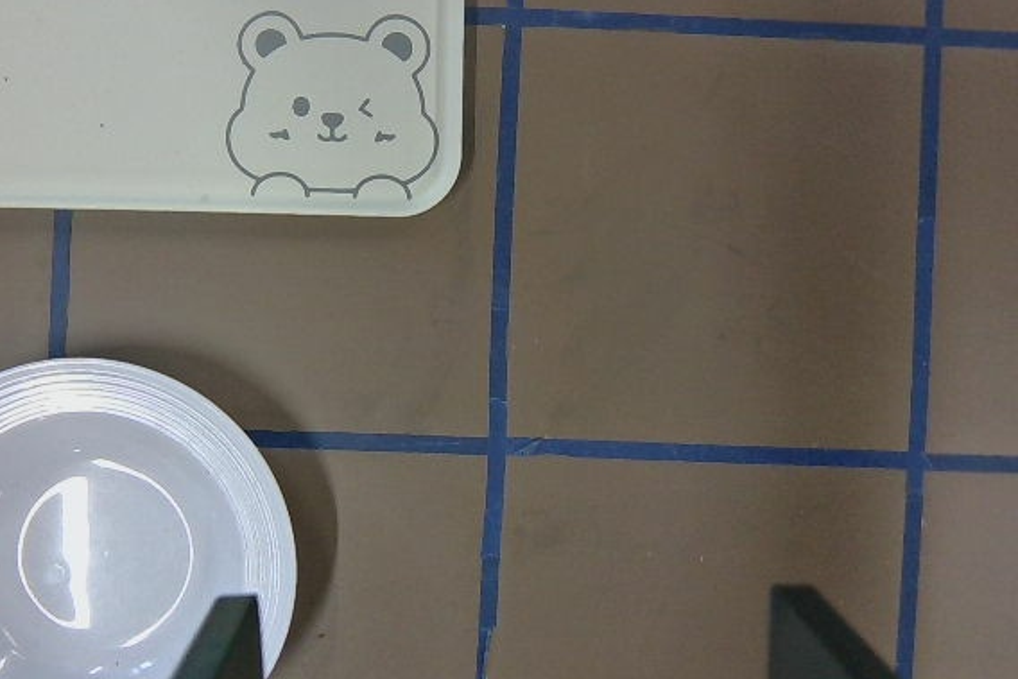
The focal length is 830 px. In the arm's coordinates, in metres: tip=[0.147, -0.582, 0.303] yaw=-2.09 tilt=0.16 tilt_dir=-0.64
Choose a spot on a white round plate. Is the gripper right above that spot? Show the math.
White round plate: at (63, 522)
Going straight down, the gripper lands at: (461, 438)
Error right in the image ~ -0.220 m
Error up in the image ~ -0.040 m
Image right, in the arm's axes = (cos(yaw), sin(yaw)) = (cos(-2.09), sin(-2.09)) = (-0.496, -0.868)
Image up, in the arm's axes = (-sin(yaw), cos(yaw)) = (0.868, -0.496)
Move = error right * image right + error up * image up = -0.220 * (-0.496, -0.868) + (-0.040) * (0.868, -0.496) = (0.074, 0.211) m
Target = tip + move = (0.147, -0.582) + (0.074, 0.211) = (0.221, -0.371) m
Length of the move = sqrt(0.074**2 + 0.211**2) = 0.224 m
Lined up (within 0.02 m)? 0.224 >= 0.02, so no
